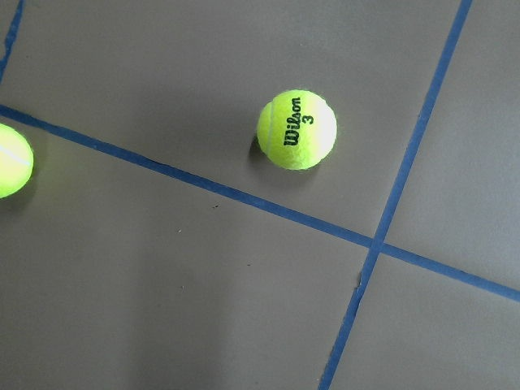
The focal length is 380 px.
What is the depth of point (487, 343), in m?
0.363
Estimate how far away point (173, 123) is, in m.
0.363
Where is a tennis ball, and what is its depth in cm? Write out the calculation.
Location: (296, 122)
Endpoints: (296, 90), (296, 169)
Size in pixels = 169 - 90 = 79 px
Actual size ≈ 6.5 cm
Distance = focal length × actual size / size in pixels = 380 × 6.5 / 79 = 31.3 cm
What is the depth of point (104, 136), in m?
0.363
